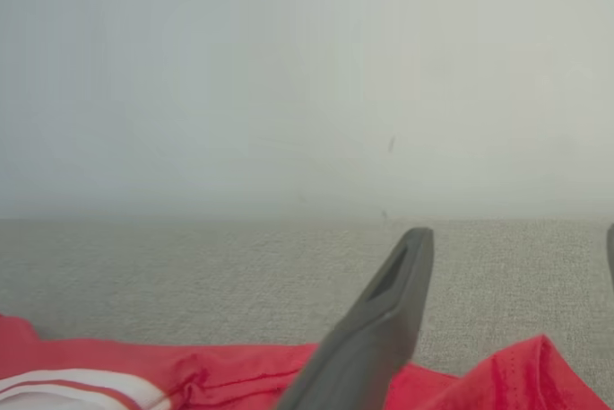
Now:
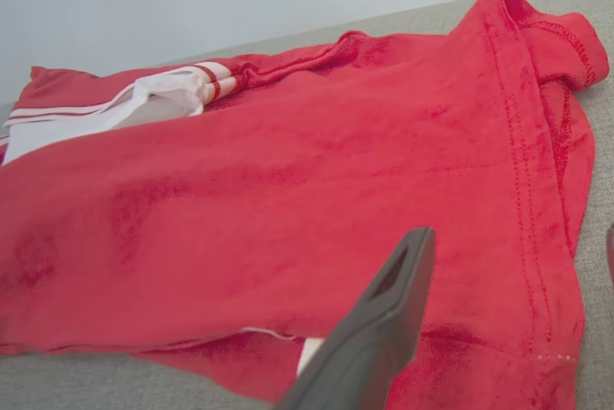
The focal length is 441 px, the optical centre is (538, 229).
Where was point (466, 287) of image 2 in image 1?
out of view
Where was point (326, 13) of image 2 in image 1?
[370, 176]
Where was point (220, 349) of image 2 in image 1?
out of view
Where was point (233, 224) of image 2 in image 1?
out of view
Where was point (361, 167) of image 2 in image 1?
out of view
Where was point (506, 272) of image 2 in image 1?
out of view
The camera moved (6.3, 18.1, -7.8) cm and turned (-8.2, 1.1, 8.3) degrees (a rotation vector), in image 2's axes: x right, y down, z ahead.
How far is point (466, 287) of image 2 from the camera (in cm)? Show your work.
In image 1: out of view, so can't triangulate
Depth ~ 15.4 cm
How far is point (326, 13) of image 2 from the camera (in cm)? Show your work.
In image 1: (370, 176)
Lens distortion: small
Without the rotation = (370, 176) rotated by (8.2, -1.1, -8.3) degrees = (345, 137)
Shift in y = 137 - 13 = 124 px
Pixels from centre = 137 - 229 = -92 px
Depth = (focal length * move down - pixels from centre * move ahead) / shift = (441 * 18.1 - (-92) * (-7.8)) / 124 = (7982.1 - 717.6) / 124 = 7264.5 / 124 = 58.6 cm
